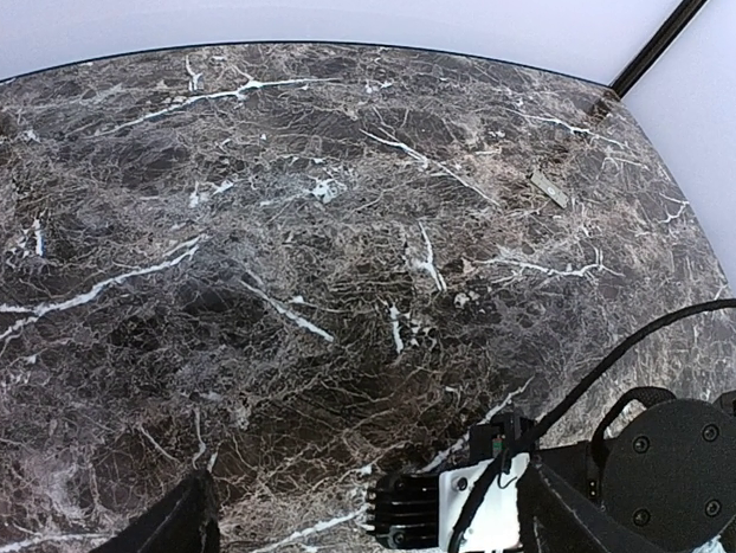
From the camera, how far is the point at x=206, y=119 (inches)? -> 14.4 in
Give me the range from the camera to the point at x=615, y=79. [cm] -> 72.6 cm
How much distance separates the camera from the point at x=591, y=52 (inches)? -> 25.0 in
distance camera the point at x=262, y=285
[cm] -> 31.0 cm
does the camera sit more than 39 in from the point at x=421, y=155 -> nope
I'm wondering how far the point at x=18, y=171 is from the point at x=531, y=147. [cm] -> 60.2 cm
